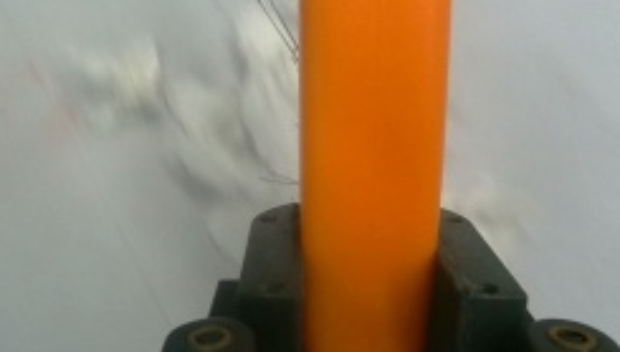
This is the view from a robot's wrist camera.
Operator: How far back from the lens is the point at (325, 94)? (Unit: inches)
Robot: 3.2 inches
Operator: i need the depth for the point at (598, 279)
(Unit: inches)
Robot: 8.5 inches
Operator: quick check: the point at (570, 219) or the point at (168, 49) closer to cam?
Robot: the point at (570, 219)
